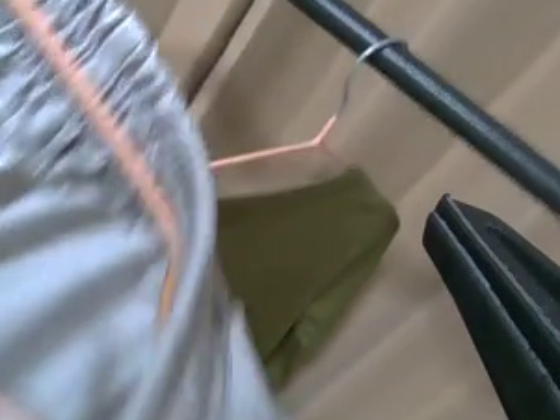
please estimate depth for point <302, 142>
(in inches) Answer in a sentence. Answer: From the lens, point <302, 142> is about 30 inches away.
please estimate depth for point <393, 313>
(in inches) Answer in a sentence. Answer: From the lens, point <393, 313> is about 31 inches away.
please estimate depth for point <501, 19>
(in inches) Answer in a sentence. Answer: From the lens, point <501, 19> is about 24 inches away.
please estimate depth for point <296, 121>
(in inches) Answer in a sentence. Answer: From the lens, point <296, 121> is about 29 inches away.
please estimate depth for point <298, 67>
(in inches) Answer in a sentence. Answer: From the lens, point <298, 67> is about 28 inches away.
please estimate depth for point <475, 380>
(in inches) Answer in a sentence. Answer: From the lens, point <475, 380> is about 30 inches away.
